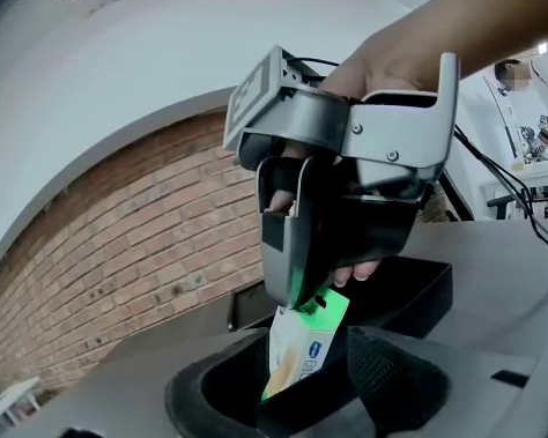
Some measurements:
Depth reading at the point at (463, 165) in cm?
63.1 centimetres.
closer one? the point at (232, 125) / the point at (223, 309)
The point at (232, 125).
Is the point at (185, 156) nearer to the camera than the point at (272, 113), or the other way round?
The point at (272, 113).
